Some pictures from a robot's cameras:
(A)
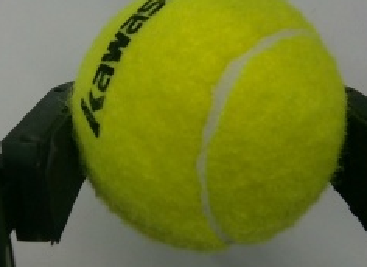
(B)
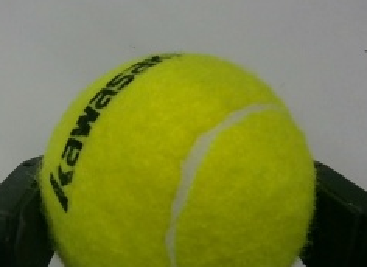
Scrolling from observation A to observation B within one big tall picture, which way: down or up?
Up

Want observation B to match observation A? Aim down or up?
Down

